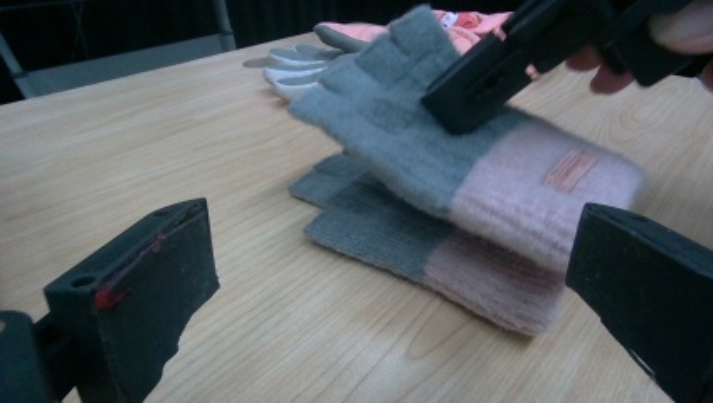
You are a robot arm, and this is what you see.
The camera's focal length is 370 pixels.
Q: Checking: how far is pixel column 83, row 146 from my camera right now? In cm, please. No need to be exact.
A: 29
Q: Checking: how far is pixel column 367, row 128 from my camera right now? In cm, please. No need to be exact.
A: 17
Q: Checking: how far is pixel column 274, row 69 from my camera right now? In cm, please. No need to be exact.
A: 35
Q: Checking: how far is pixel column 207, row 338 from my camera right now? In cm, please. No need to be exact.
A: 15
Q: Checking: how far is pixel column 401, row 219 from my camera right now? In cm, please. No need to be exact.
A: 19
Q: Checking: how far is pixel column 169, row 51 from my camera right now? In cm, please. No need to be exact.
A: 150
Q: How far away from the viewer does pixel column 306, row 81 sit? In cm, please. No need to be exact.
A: 33
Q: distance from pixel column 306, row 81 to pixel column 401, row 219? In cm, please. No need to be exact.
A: 19
